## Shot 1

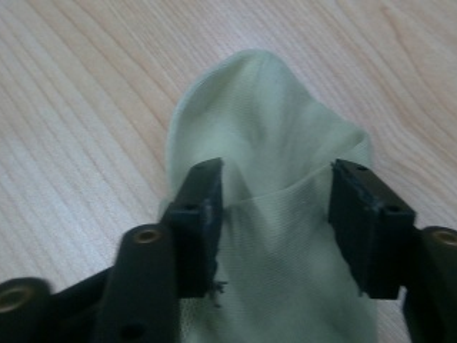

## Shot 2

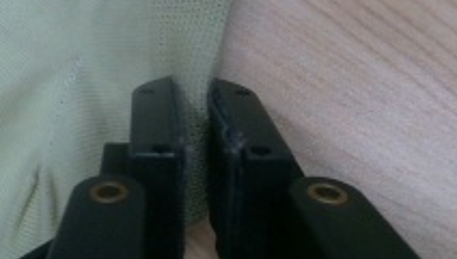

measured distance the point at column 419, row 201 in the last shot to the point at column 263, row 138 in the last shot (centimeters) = 5.8
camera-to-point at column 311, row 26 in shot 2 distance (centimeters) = 12.4
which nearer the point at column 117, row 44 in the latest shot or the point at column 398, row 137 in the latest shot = point at column 117, row 44 in the latest shot
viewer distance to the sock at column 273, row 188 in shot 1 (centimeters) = 9.5
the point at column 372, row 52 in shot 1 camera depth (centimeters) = 12.8
